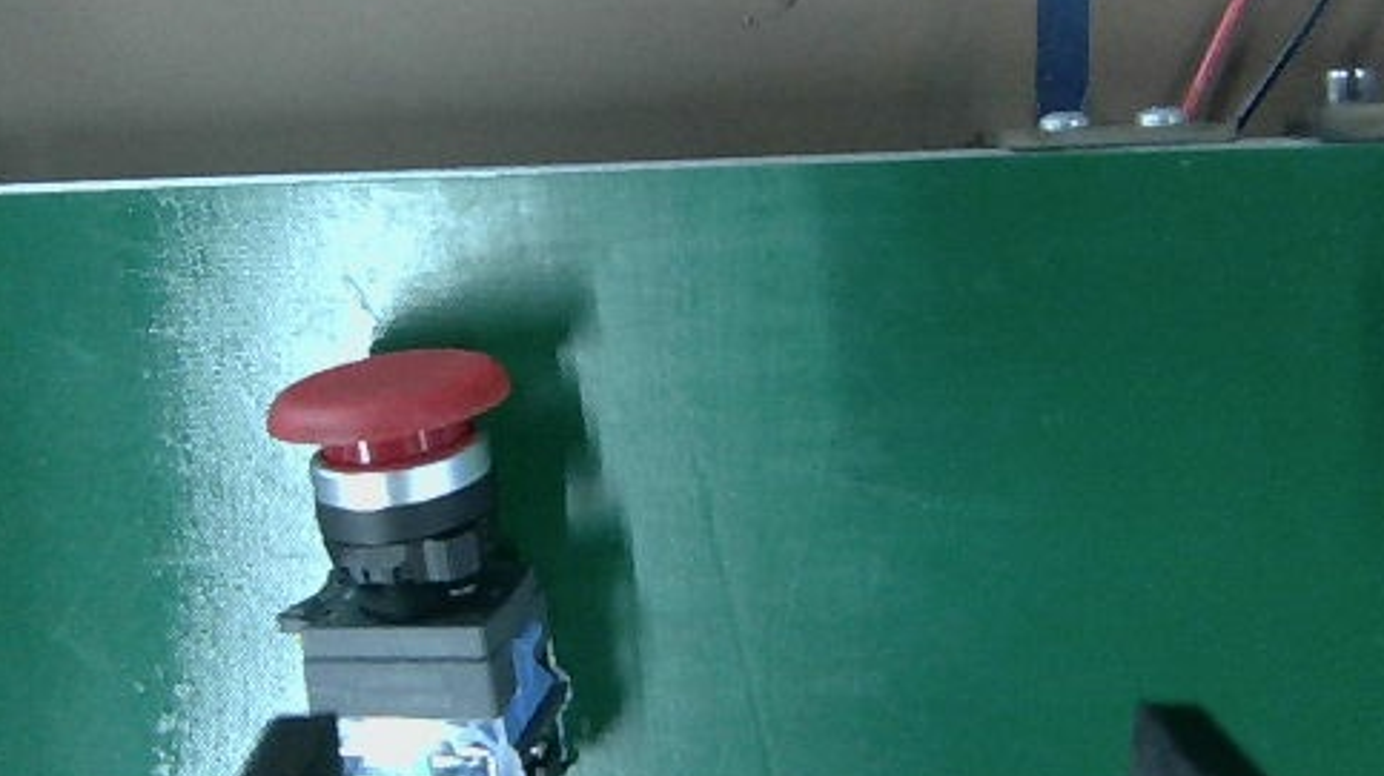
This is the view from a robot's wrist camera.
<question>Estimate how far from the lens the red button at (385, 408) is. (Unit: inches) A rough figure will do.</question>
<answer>8 inches</answer>
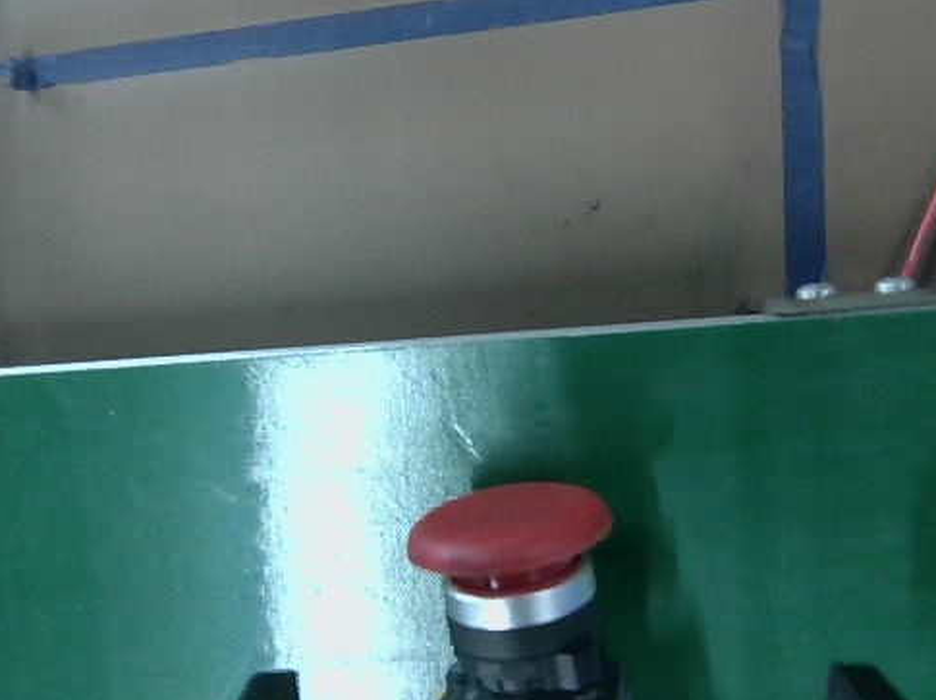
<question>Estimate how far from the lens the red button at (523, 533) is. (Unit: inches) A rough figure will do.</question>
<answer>7 inches</answer>
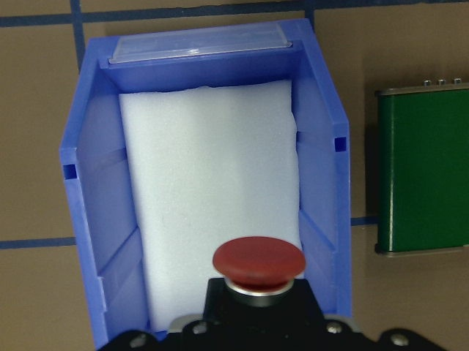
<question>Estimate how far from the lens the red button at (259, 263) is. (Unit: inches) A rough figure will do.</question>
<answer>5 inches</answer>
